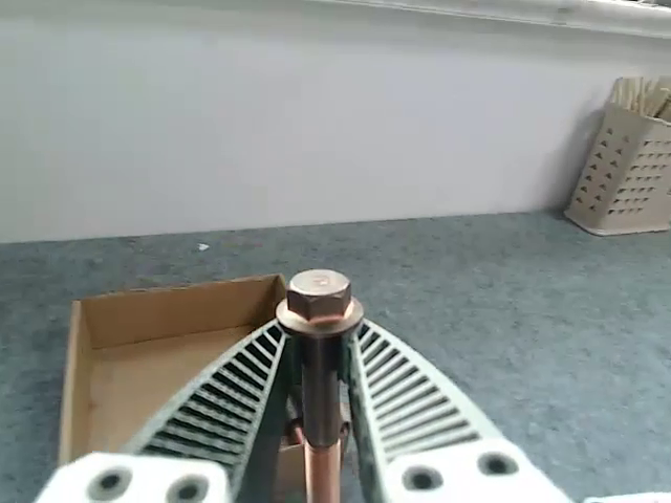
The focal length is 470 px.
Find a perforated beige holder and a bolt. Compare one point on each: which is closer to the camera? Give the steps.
Perforated beige holder: pixel (629, 157), depth: about 57.1 cm
Bolt: pixel (320, 304), depth: about 11.0 cm
Comparison: 11.0 < 57.1
Closer: bolt
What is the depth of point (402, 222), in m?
0.60
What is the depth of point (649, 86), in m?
0.59
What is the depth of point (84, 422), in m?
0.29
